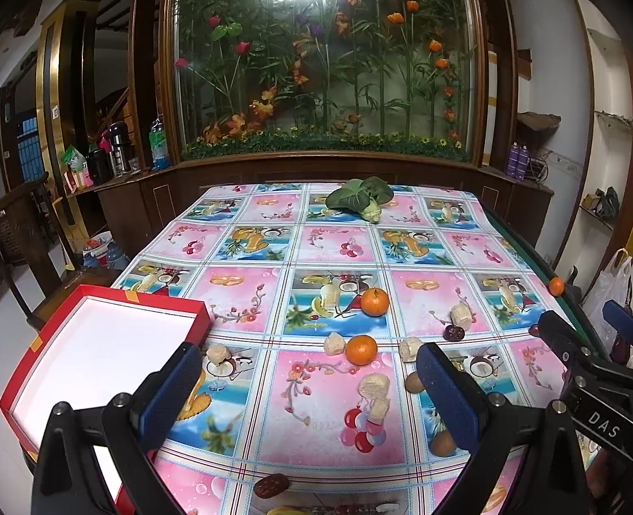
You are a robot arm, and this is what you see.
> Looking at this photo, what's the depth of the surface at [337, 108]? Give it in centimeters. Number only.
124.3
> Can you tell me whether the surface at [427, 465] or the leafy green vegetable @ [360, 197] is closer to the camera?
surface at [427, 465]
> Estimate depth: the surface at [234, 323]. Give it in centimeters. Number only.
30.1
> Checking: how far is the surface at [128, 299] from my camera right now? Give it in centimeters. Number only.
28.7
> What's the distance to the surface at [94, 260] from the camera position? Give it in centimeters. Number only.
126.0
